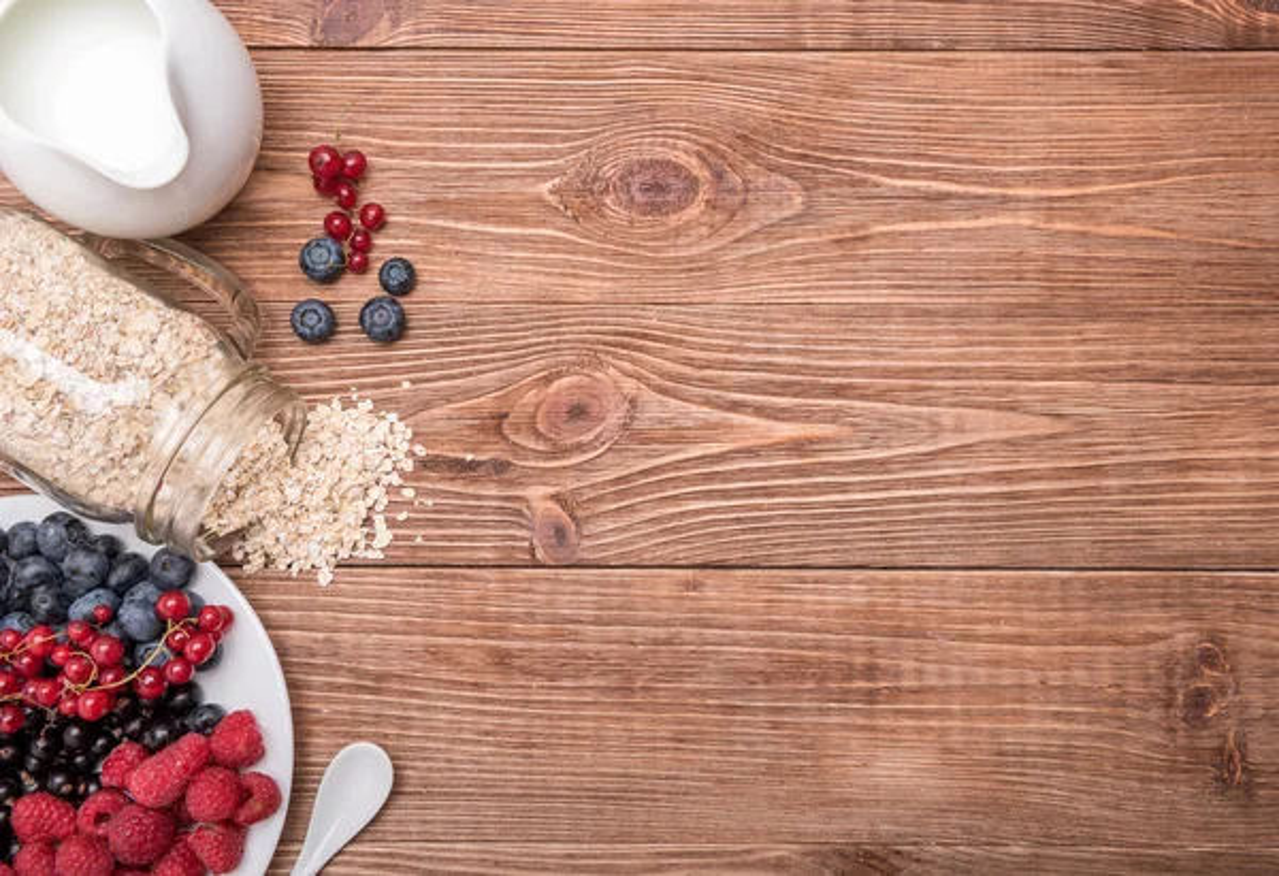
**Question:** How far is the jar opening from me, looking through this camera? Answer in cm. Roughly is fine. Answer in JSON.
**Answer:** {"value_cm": 59}

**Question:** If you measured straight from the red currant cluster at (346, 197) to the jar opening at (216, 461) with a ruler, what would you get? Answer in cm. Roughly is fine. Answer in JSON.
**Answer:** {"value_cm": 11}

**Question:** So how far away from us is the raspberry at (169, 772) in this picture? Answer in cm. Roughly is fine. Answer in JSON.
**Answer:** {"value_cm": 57}

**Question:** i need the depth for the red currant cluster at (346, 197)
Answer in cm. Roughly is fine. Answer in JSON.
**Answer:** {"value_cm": 63}

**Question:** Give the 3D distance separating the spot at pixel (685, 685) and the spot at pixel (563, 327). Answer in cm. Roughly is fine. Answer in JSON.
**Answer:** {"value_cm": 13}

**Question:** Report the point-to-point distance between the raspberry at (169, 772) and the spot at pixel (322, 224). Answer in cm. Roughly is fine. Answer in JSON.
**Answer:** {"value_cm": 19}

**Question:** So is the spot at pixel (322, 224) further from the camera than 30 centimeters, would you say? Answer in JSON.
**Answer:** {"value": true}

